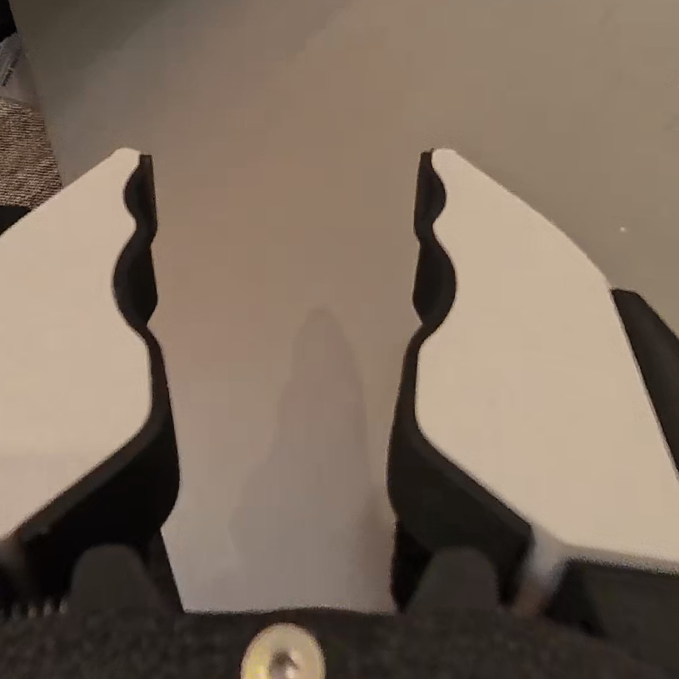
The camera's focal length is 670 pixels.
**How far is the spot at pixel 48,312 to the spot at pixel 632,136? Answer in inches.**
8.4

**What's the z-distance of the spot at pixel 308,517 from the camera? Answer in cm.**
21.4

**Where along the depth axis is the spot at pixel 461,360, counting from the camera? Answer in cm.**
8.3

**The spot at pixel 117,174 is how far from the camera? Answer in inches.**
4.3

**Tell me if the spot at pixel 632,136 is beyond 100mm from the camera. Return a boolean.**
True

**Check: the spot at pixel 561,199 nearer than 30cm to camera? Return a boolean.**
True

